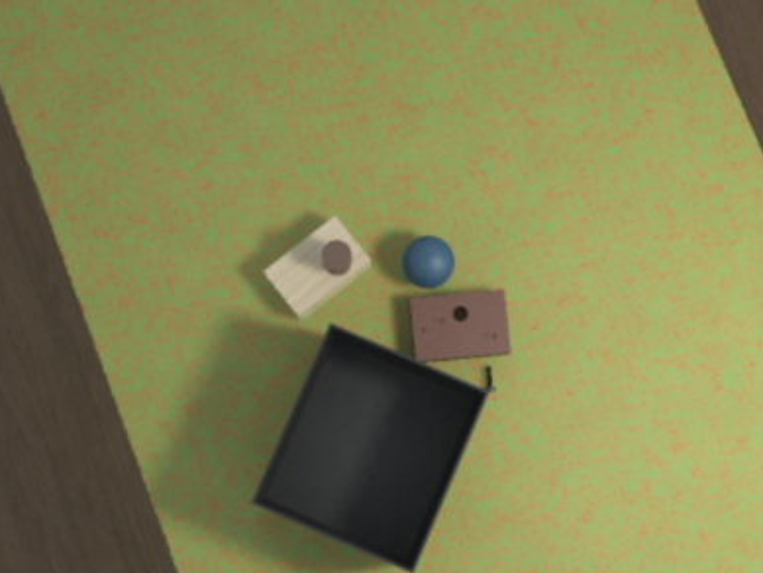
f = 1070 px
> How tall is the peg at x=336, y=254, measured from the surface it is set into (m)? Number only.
0.039
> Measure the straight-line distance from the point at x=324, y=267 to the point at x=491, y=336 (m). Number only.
0.191
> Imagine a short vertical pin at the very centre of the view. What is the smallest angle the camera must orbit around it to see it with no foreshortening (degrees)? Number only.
81
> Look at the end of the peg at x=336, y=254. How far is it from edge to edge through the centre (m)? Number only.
0.031
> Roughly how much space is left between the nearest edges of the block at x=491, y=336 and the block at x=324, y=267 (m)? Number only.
0.056
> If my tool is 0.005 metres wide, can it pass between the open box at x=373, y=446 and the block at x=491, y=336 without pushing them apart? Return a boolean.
true
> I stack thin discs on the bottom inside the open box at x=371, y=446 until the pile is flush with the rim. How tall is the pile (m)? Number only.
0.111
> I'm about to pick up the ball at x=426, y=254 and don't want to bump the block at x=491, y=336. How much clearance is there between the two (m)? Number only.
0.008
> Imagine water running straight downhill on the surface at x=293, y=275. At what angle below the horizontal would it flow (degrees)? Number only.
0
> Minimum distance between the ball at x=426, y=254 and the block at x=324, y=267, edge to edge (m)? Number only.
0.033
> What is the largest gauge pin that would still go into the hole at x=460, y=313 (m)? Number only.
0.017
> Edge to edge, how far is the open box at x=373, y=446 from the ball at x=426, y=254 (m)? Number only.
0.082
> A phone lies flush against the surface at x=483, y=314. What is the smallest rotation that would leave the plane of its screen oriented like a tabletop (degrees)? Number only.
0
